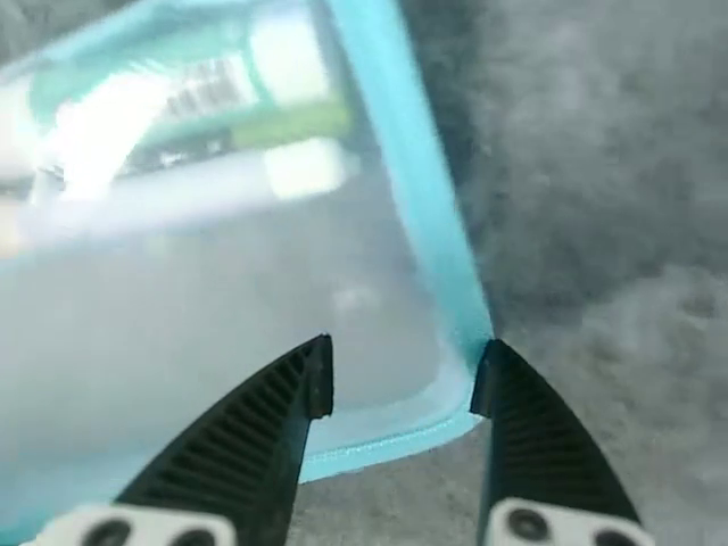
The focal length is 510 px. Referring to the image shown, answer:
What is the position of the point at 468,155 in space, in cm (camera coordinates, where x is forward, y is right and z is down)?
(12.0, 2.2, -2.8)

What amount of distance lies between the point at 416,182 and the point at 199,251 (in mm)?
59

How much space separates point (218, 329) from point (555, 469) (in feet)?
0.309

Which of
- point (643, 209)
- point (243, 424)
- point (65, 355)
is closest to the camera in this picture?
point (243, 424)

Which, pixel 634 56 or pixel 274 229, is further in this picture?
pixel 274 229

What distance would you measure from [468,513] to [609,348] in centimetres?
8.2

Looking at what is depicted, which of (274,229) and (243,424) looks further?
(274,229)

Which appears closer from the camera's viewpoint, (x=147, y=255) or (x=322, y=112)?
(x=322, y=112)

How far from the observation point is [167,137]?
4.64 inches

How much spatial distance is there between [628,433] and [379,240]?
0.325ft

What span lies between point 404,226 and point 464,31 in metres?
0.044

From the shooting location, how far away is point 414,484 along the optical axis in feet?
0.580

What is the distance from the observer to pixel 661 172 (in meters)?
0.118

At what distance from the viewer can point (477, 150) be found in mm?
120

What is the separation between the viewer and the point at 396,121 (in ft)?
0.368

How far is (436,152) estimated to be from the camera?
117mm

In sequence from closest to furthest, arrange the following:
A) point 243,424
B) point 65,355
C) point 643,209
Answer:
point 243,424 → point 643,209 → point 65,355

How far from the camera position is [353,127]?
114 mm

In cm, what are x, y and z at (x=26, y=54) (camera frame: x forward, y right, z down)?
(11.6, -7.9, -5.0)

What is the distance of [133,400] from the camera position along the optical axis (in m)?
0.156

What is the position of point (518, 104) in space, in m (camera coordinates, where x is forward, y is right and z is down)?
(0.114, 0.032, -0.038)

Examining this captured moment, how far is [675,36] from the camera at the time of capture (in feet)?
0.347
